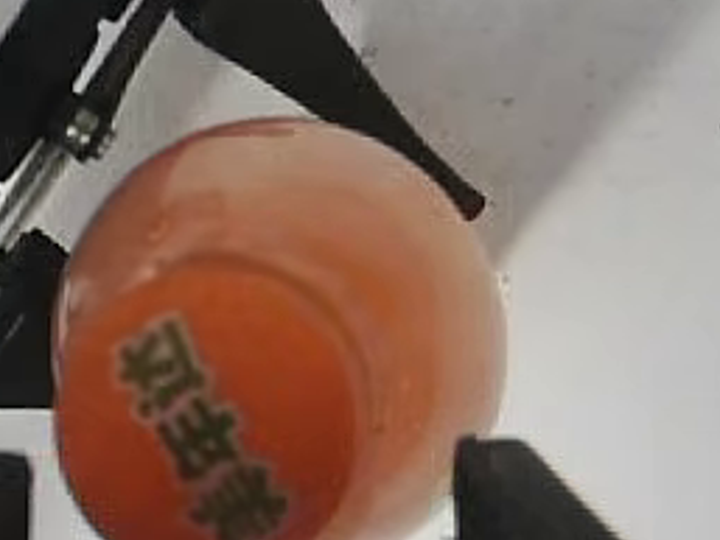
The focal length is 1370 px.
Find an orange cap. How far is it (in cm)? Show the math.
Pixel: (208, 387)
Edges: (57, 421), (360, 421)
Apparent span = 360 - 57 = 303 px
Real span ≈ 2.8 cm
Distance from the camera = focal length * real span / apparent span = 1370 * 2.8 / 303 = 12.7 cm
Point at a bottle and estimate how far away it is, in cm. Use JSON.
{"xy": [284, 317], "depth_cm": 12.4}
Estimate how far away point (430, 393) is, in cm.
15.3
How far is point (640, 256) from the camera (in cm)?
35.5
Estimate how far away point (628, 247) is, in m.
0.355
